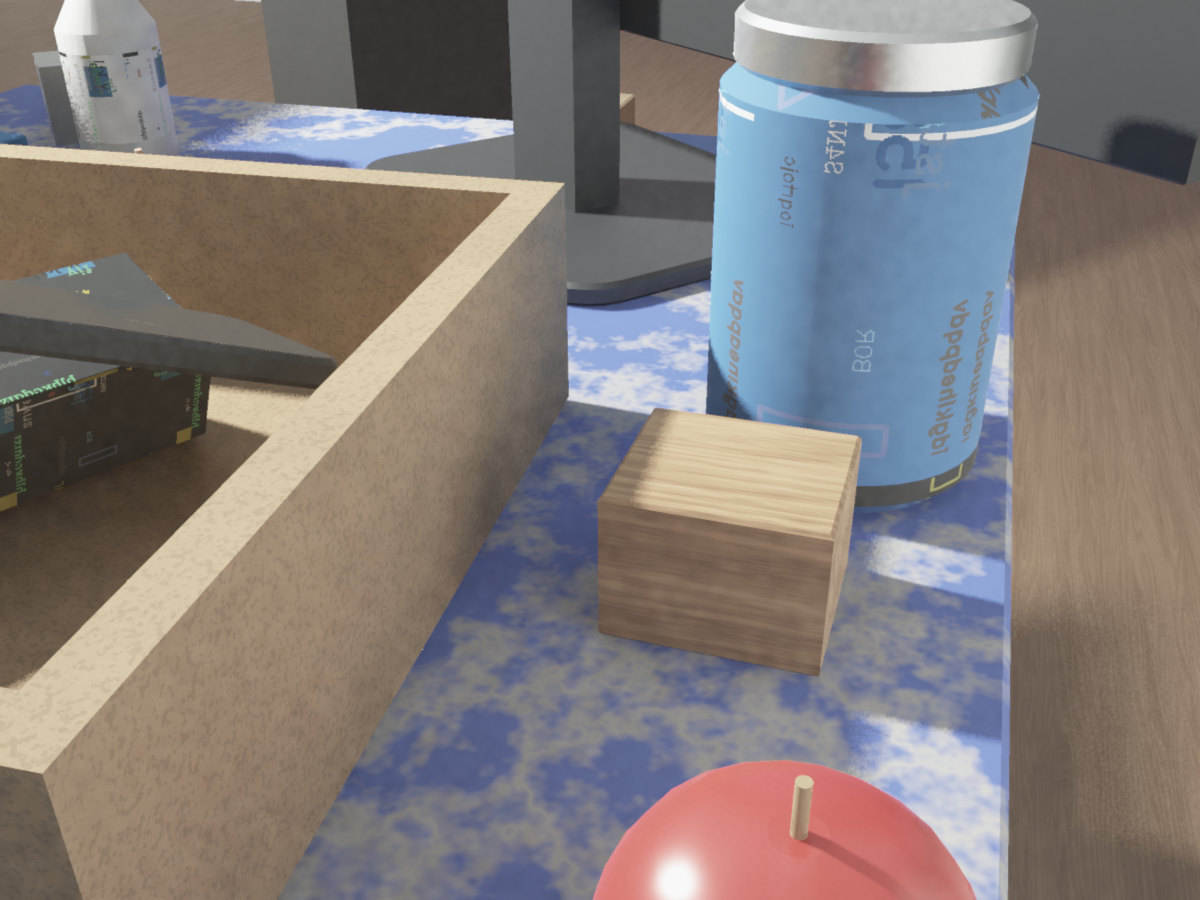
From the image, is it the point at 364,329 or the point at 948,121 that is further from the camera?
the point at 364,329

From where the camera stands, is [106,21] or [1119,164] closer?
[1119,164]

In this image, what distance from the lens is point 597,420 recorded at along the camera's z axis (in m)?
0.40

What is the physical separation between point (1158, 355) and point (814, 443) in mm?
1967

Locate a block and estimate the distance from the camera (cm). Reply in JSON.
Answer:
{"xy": [728, 538], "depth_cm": 27.4}

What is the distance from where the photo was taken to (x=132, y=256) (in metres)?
0.41

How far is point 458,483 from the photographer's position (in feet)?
1.01

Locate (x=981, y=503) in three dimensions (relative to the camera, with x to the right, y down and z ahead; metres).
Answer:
(0.113, 0.016, 0.354)

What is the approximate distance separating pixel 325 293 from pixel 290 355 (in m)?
0.11

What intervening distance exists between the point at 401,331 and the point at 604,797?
114 mm

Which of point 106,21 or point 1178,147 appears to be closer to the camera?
point 1178,147

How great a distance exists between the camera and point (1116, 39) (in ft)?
1.10

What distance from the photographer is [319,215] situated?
0.39m

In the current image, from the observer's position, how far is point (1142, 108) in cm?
33.5

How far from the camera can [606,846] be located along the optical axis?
242 millimetres

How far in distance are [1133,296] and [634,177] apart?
6.394ft

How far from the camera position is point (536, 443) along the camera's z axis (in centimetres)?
37.7

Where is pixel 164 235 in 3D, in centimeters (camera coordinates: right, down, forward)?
(-14.7, -7.2, 40.4)
